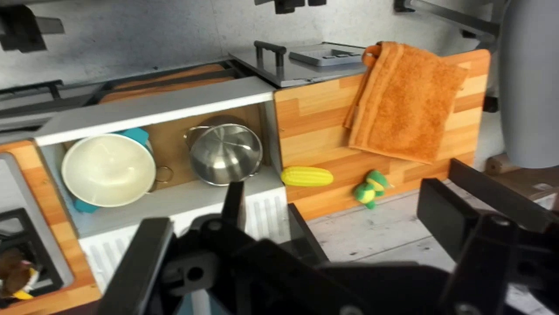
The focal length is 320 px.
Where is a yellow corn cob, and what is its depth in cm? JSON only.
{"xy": [305, 176], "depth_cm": 52.1}
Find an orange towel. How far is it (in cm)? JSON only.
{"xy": [404, 103], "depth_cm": 52.3}
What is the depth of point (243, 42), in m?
0.993
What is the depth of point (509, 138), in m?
0.826
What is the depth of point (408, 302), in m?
0.079
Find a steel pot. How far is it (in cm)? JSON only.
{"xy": [224, 143], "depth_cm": 55.7}
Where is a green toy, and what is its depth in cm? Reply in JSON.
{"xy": [369, 190], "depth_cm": 56.5}
